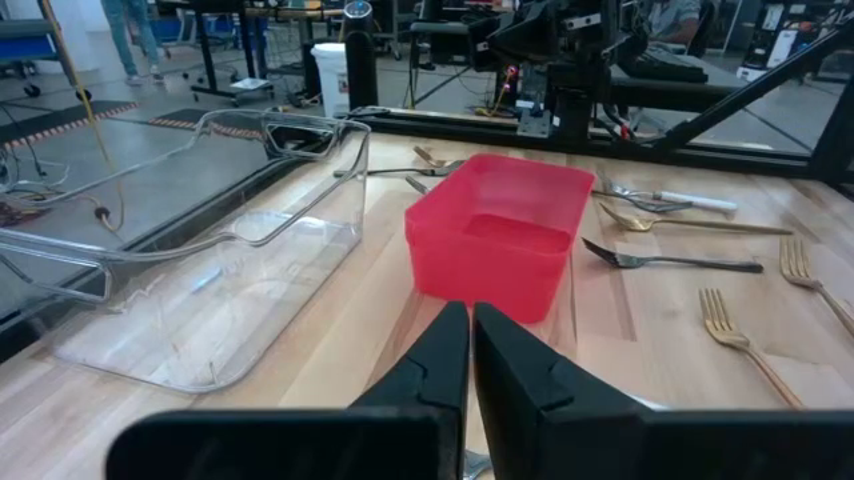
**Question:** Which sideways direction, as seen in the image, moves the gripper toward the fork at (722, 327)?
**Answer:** right

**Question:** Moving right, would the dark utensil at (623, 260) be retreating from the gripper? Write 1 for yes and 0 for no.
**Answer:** 1

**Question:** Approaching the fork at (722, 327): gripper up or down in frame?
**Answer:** down

